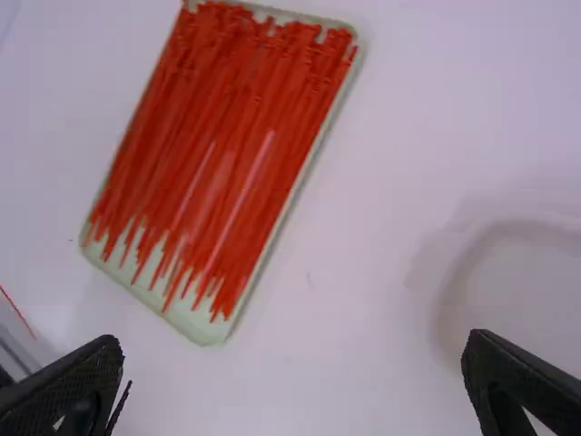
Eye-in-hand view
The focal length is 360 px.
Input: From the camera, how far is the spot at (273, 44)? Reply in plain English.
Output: Estimated at 40.2 cm.
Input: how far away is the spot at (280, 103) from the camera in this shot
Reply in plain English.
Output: 38.6 cm, roughly.
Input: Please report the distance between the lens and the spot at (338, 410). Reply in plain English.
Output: Roughly 32.3 cm.
